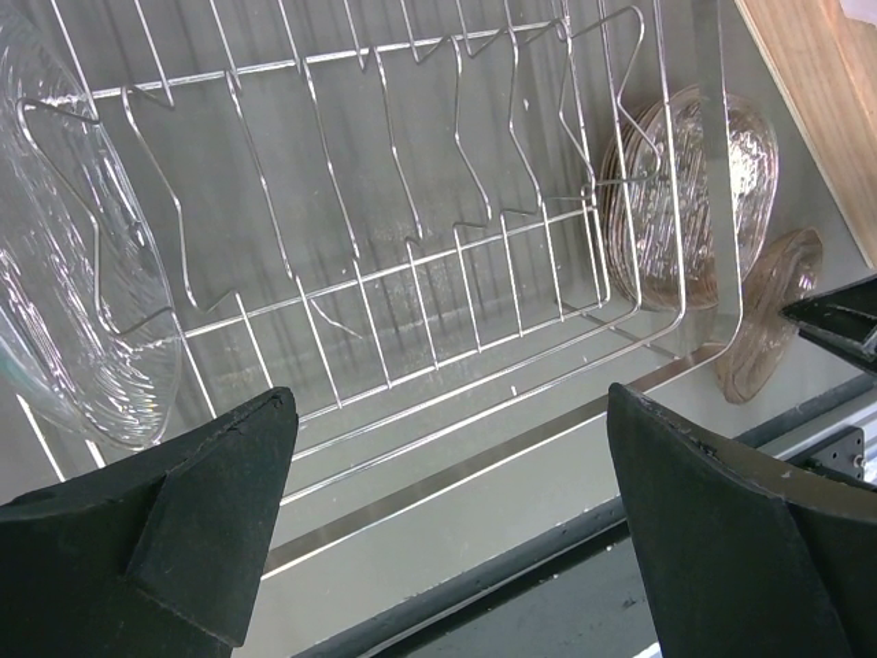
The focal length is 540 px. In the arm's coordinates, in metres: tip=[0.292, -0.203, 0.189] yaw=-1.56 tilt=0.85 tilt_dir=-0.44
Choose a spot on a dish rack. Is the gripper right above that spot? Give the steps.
Dish rack: pixel (363, 177)
Where the gripper would land: (319, 329)
Gap right in the picture: about 0.027 m
Gap up in the picture: about 0.085 m
Picture right, in the arm's axes = (cos(yaw), sin(yaw)) = (cos(-1.56), sin(-1.56)) = (0.011, -1.000)
Picture up, in the arm's axes = (-sin(yaw), cos(yaw)) = (1.000, 0.011)
Move = gap right * picture right + gap up * picture up = 0.027 * (0.011, -1.000) + 0.085 * (1.000, 0.011) = (0.085, -0.026) m
New position = tip + move = (0.292, -0.203) + (0.085, -0.026) = (0.377, -0.229) m
Distance to move = sqrt(0.085^2 + (-0.026)^2) = 0.089 m
Lined up (within 0.02 m)? 0.089 >= 0.02, so no
